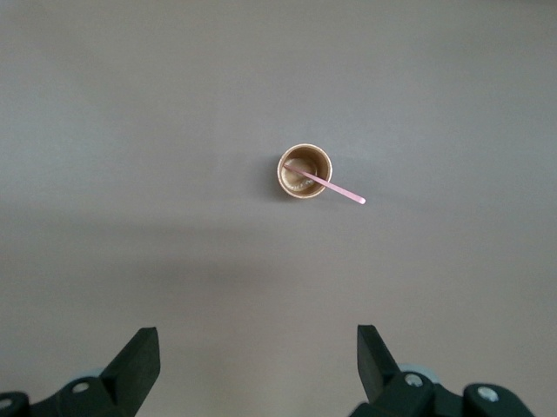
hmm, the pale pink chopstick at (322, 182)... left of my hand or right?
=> right
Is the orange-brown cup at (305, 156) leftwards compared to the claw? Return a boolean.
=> false
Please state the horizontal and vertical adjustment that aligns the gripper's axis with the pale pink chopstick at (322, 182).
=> right by 7.6 centimetres, then up by 6.2 centimetres
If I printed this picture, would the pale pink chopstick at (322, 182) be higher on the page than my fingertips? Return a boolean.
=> true
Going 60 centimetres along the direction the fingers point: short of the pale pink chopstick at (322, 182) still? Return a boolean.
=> false
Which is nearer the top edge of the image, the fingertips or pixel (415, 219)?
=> pixel (415, 219)
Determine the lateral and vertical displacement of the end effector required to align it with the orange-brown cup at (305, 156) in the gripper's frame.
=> right by 5.6 centimetres, then up by 10.2 centimetres
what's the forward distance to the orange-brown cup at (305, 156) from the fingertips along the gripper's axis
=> 42.8 centimetres
